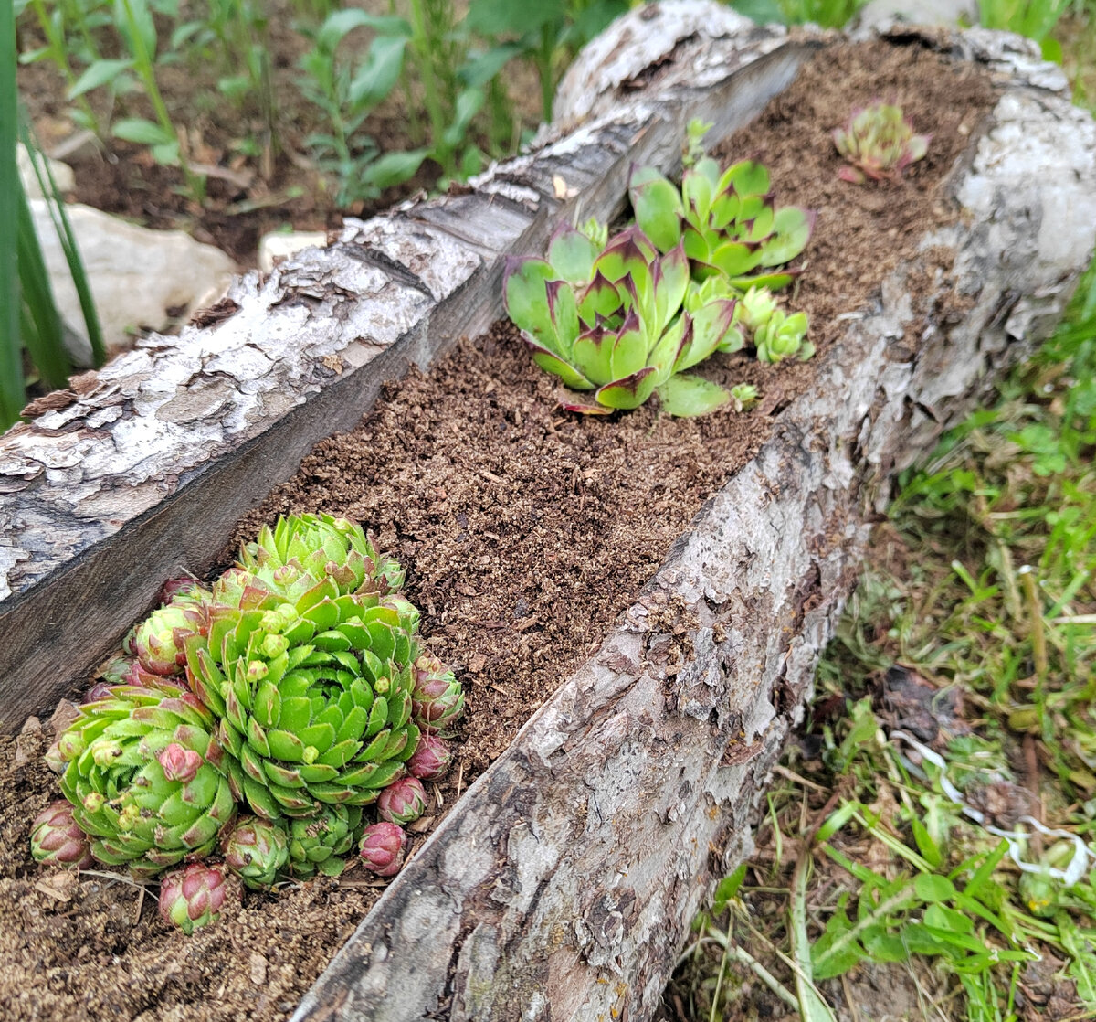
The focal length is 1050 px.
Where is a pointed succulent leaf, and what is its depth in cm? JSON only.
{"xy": [530, 298], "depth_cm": 39.7}
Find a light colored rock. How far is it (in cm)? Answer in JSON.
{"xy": [130, 275], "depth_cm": 55.6}
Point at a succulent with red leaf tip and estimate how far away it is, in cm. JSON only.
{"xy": [878, 143], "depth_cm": 48.4}
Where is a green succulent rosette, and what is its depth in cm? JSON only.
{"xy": [306, 692], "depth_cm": 28.7}
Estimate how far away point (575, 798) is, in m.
0.289
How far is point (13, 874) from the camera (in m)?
0.295
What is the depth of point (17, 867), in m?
0.296
